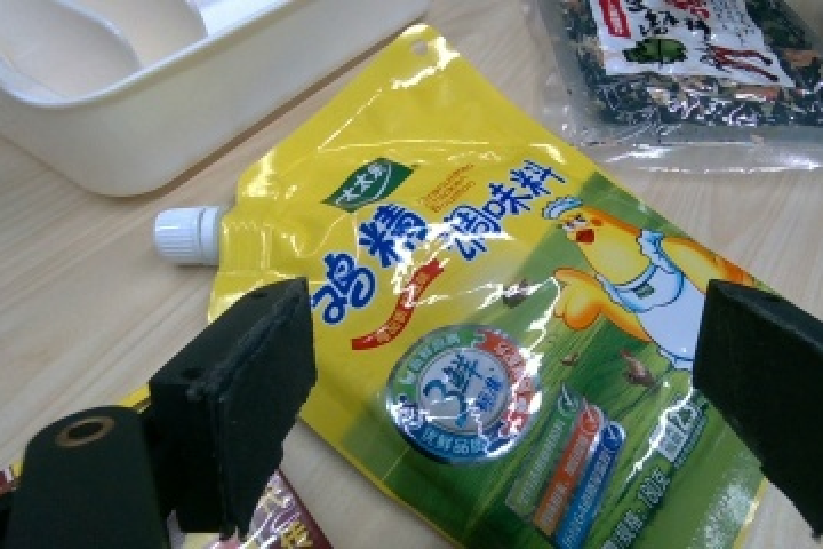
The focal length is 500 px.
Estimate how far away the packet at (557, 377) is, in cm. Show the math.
True span ≈ 20.4 cm
Edges: (269, 152), (745, 523)
Apparent span = √((745 − 269)² + (523 − 152)²) = 604 px
Depth = focal length × true span ÷ apparent span = 500 × 20.4 ÷ 604 = 16.9 cm
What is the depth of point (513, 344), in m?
0.147
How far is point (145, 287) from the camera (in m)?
0.175
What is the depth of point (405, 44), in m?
0.214
